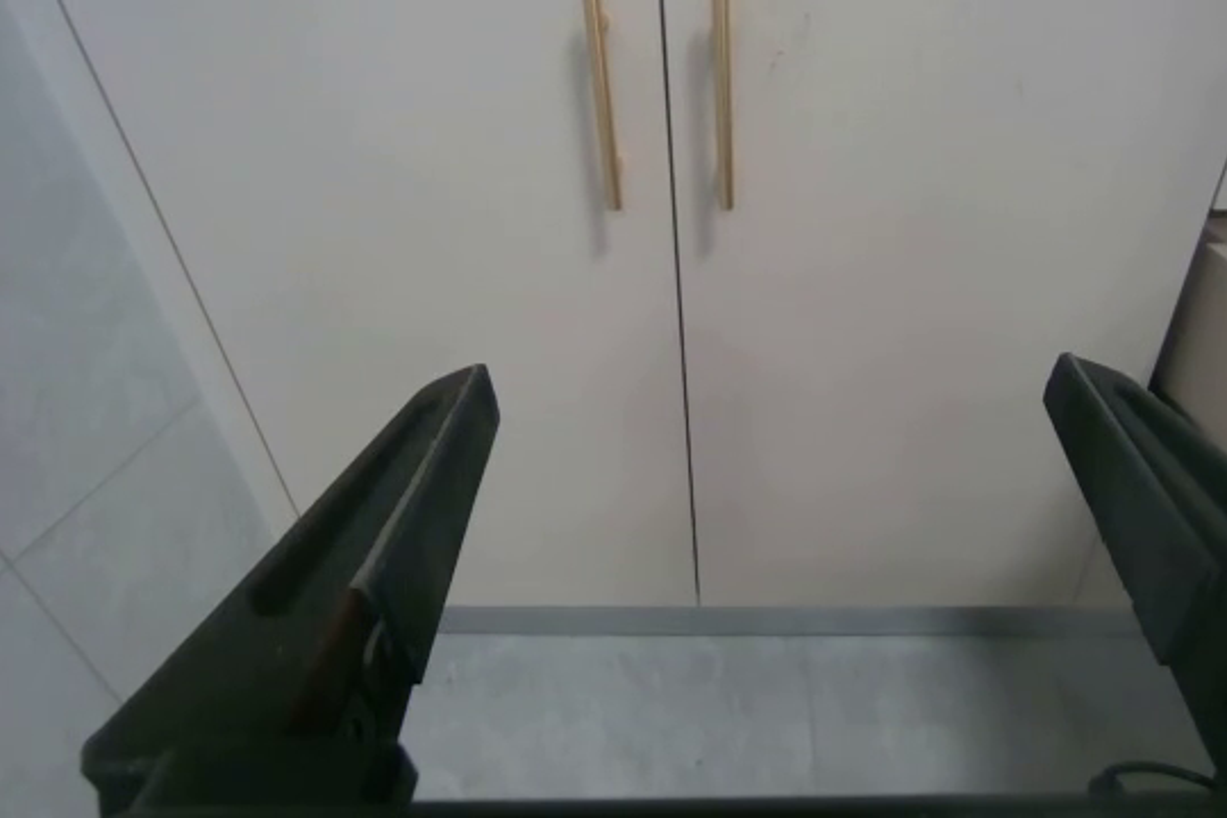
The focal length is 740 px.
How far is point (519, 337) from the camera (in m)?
0.637
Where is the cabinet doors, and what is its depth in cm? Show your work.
Location: (907, 228)
Edge pixels: (682, 303), (1175, 303)
Span in the image = 1175 - 682 = 493 px
Actual span: about 41.2 cm
Depth = focal length * actual span / span in the image = 740 * 41.2 / 493 = 61.8 cm
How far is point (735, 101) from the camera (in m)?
0.525
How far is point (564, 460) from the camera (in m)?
0.716
